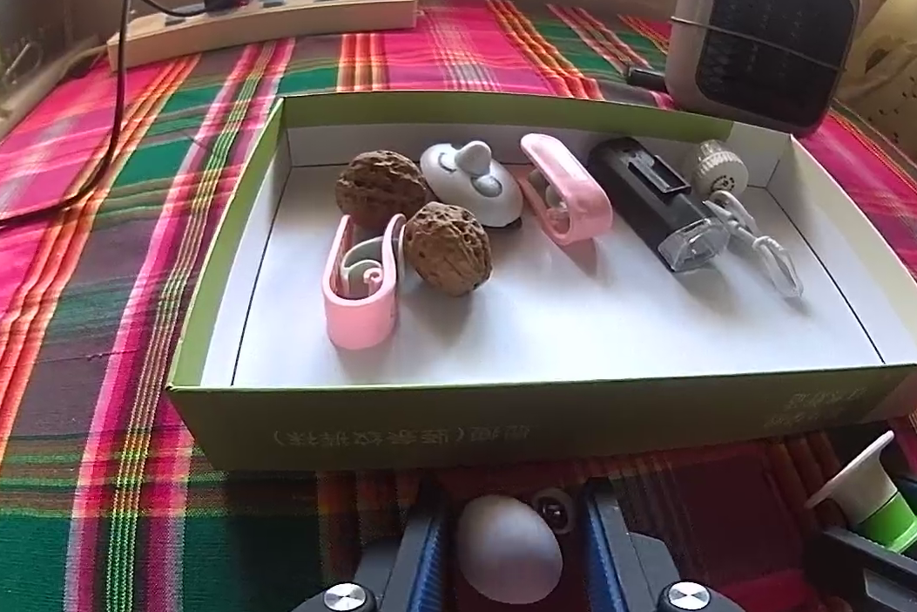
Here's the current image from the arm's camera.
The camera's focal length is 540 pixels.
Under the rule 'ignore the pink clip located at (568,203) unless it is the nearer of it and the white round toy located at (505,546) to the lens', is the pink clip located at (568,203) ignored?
yes
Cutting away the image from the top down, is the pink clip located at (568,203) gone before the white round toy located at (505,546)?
yes
